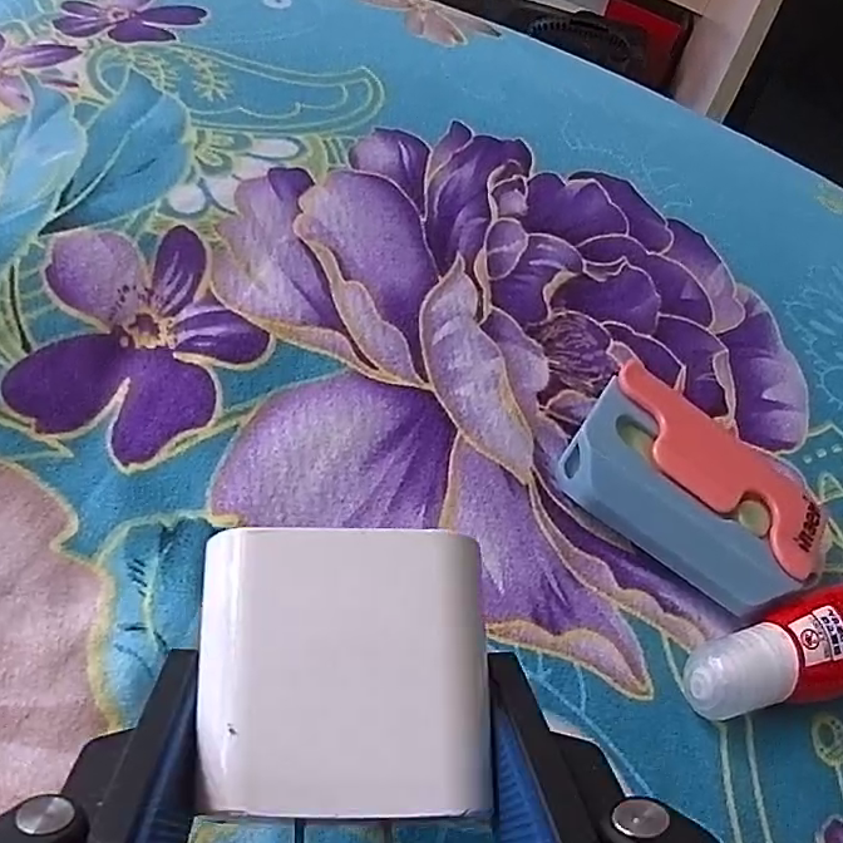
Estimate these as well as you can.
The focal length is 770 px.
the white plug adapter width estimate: 4.0 centimeters
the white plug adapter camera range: 10.4 centimeters
